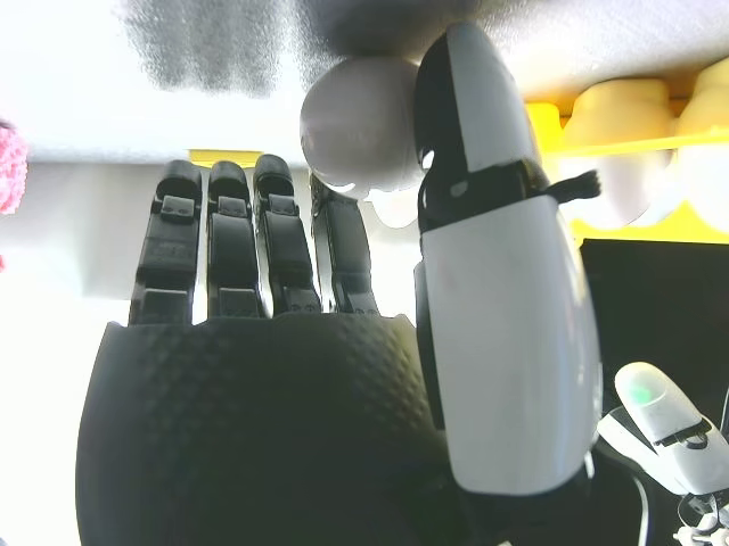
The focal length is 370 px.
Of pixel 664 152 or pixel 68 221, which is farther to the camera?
pixel 68 221

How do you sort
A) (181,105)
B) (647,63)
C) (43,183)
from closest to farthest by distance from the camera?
(647,63) → (181,105) → (43,183)

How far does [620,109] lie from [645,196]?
0.034 m

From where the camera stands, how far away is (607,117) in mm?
122

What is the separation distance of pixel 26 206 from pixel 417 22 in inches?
13.74

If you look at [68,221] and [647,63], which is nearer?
[647,63]

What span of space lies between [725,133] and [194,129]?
226mm

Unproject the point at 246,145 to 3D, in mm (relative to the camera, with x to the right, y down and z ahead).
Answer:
(-79, -98, 238)

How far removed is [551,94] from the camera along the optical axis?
0.458 feet

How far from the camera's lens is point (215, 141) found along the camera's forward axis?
22.7 cm

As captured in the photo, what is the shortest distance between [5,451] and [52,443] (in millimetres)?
38

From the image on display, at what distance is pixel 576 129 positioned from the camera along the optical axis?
131 millimetres

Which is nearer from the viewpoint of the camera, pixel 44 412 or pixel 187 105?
pixel 187 105

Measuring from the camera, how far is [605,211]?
142 mm

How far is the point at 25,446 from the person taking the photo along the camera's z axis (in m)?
0.316

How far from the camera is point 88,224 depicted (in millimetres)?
317

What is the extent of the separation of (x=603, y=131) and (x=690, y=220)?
0.143 metres

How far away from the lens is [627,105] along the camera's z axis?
0.391ft

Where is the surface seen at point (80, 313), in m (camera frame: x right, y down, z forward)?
(-0.268, 0.019, 0.329)

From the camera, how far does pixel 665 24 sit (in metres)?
0.088

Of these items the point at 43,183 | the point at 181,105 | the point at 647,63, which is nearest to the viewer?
the point at 647,63

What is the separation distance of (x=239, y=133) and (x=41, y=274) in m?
0.249

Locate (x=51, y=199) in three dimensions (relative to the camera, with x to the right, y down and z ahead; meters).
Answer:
(-0.265, -0.079, 0.291)
